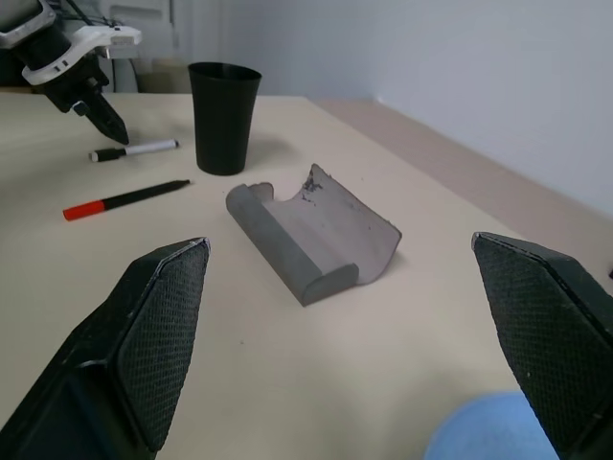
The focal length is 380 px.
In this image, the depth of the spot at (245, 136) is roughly 45 cm.
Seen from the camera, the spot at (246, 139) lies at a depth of 46 cm.
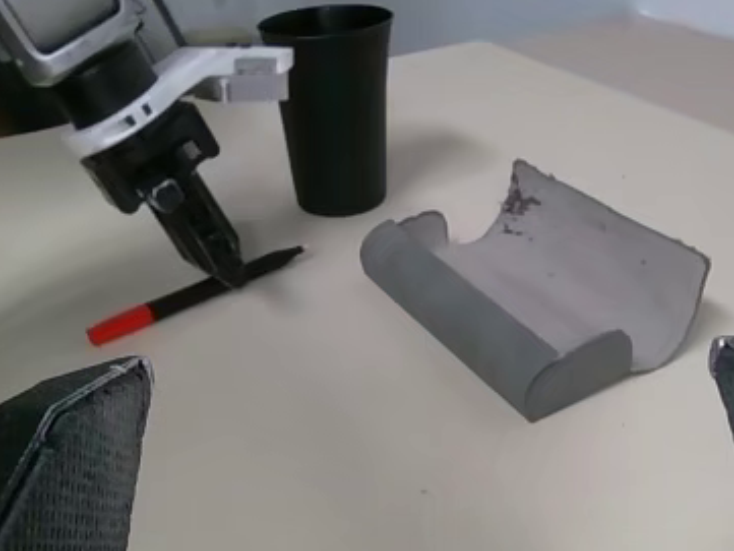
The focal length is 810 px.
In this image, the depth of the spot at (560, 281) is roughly 43 cm.
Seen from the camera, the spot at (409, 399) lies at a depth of 35 cm.
